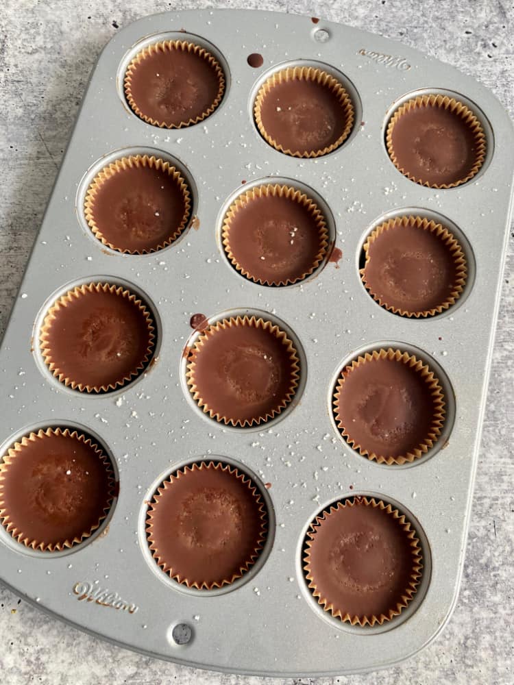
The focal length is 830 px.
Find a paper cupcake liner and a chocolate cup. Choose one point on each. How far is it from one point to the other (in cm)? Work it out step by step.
Paper cupcake liner: at (258, 514), depth ≈ 43.3 cm
Chocolate cup: at (207, 525), depth ≈ 43.1 cm
Gap in the image plane ≈ 2.7 cm
Depth gap = 43.3 − 43.1 = 0.2 cm
Total distance = √(gap in the image plane² + depth gap²) = √(2.7² + 0.2²) = 2.7 cm
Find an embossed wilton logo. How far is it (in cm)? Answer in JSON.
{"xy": [102, 596], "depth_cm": 40.9}
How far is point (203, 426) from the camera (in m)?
0.43
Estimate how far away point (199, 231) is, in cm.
46.3
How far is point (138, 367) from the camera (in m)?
0.45
